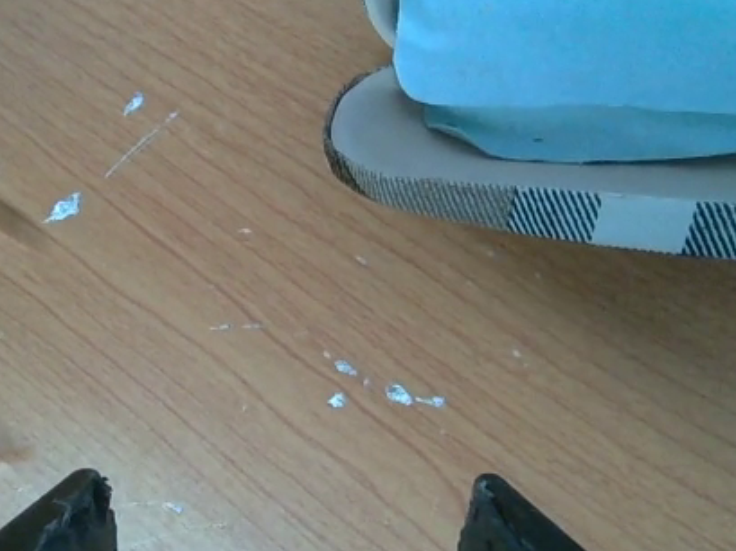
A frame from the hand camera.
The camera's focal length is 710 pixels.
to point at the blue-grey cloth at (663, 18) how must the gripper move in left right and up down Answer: Correction is 8.8 cm to the right and 4.7 cm up.
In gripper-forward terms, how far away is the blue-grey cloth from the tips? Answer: Around 10.3 cm to go.
